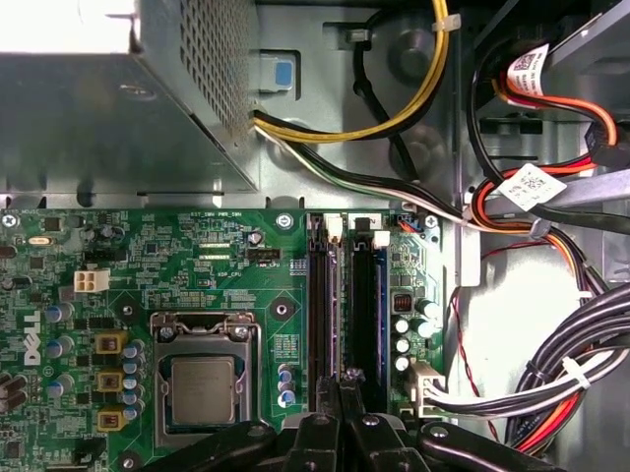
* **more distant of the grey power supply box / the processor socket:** The processor socket
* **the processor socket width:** 1.2 inches
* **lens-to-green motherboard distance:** 7.6 inches
